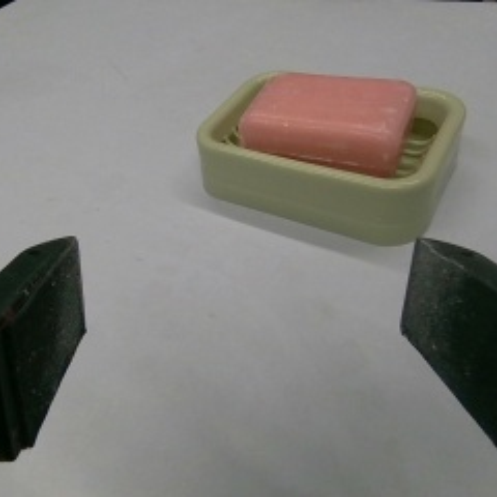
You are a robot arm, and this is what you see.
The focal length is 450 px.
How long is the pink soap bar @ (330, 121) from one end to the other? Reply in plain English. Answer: The physical length of the pink soap bar @ (330, 121) comes to roughly 2.9 inches.
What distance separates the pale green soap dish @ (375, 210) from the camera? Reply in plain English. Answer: The depth at the pale green soap dish @ (375, 210) is 7.7 inches.
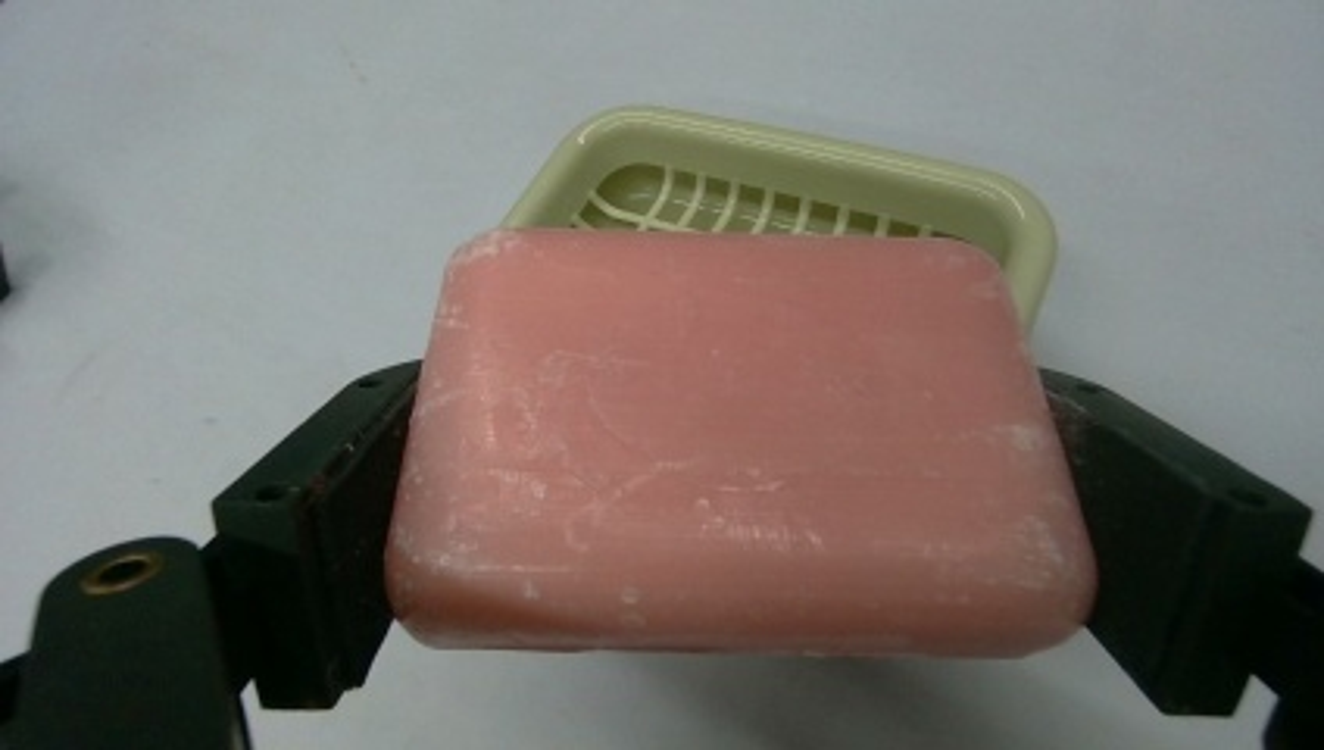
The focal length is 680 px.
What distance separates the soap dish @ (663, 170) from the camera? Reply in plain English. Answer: The depth at the soap dish @ (663, 170) is 7.2 inches.
